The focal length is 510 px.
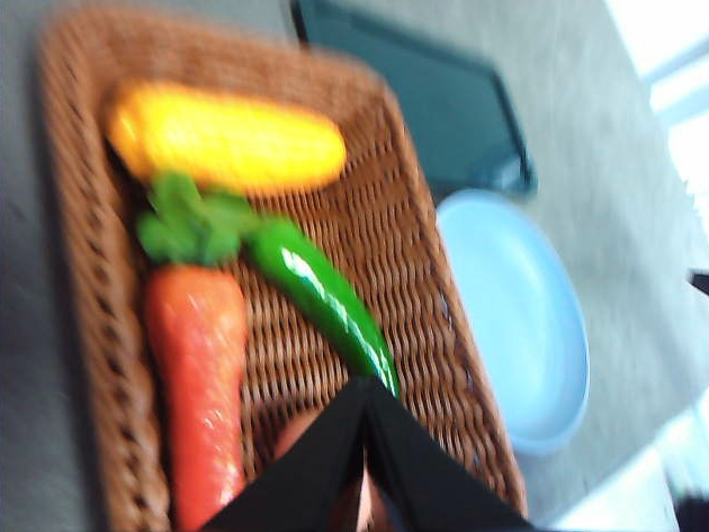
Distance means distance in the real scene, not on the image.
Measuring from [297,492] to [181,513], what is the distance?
0.15 metres

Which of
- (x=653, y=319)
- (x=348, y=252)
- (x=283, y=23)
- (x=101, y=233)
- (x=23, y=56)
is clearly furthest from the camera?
(x=653, y=319)

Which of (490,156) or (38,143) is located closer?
(38,143)

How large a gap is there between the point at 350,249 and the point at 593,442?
0.29m

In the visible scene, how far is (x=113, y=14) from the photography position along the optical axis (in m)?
0.22

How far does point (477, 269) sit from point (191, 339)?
0.28 meters

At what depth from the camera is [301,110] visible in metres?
0.32

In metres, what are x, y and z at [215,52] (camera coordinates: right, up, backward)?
(-0.070, 0.108, -0.261)

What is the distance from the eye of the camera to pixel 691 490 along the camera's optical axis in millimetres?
524

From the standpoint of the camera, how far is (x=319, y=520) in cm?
6.9

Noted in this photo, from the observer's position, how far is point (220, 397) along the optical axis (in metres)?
0.21

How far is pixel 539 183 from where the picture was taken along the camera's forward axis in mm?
551

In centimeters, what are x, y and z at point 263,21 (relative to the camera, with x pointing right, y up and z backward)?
(-6.6, 17.7, -37.5)

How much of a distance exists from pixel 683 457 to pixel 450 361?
1.355 feet

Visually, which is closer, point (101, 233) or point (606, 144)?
point (101, 233)

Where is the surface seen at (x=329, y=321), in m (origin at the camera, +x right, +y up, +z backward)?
(-0.014, -0.030, -0.275)

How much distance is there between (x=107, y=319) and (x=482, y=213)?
337 mm

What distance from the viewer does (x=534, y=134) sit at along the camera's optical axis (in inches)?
22.94

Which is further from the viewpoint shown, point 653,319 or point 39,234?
point 653,319

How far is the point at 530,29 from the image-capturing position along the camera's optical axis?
0.69 meters

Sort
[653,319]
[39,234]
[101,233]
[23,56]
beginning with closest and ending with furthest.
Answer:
[101,233] < [39,234] < [23,56] < [653,319]

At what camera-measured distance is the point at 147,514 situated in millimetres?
172

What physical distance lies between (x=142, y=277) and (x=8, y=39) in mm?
145
